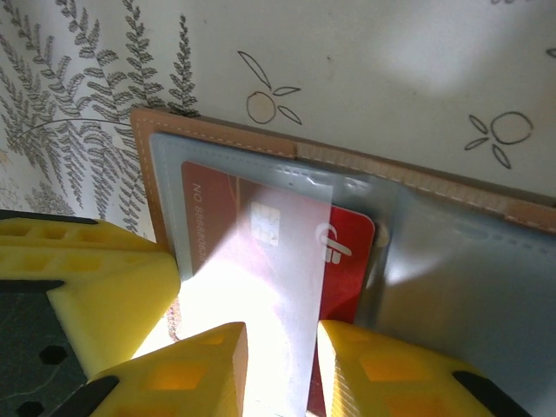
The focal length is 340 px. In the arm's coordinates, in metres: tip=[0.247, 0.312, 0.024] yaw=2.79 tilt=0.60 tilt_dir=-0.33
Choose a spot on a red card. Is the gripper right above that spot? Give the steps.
Red card: at (351, 261)
Going straight down, the gripper lands at: (294, 326)
Offset right in the picture ≈ 0.015 m
Offset up in the picture ≈ 0.028 m
Picture right, in the arm's axes = (cos(yaw), sin(yaw)) = (cos(2.79), sin(2.79)) = (-0.939, 0.344)
Picture up, in the arm's axes = (-sin(yaw), cos(yaw)) = (-0.344, -0.939)
Move = offset right × picture right + offset up × picture up = 0.015 × (-0.939, 0.344) + 0.028 × (-0.344, -0.939) = (-0.024, -0.021) m
Target = tip + move = (0.247, 0.312) + (-0.024, -0.021) = (0.223, 0.291) m
Length of the move = √((-0.024)² + (-0.021)²) = 0.032 m
Lined up (within 0.02 m)? 0.032 ≥ 0.02, so no
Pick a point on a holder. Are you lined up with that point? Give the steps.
Holder: at (216, 138)
Going straight down, the gripper lands at: (294, 326)
Offset right in the picture ≈ -0.024 m
Offset up in the picture ≈ 0.051 m
Picture right, in the arm's axes = (cos(yaw), sin(yaw)) = (cos(2.79), sin(2.79)) = (-0.939, 0.344)
Picture up, in the arm's axes = (-sin(yaw), cos(yaw)) = (-0.344, -0.939)
Move = offset right × picture right + offset up × picture up = -0.024 × (-0.939, 0.344) + 0.051 × (-0.344, -0.939) = (0.005, -0.056) m
Target = tip + move = (0.247, 0.312) + (0.005, -0.056) = (0.252, 0.256) m
Length of the move = √(0.005² + (-0.056)²) = 0.056 m
Lined up (within 0.02 m)? 0.056 ≥ 0.02, so no
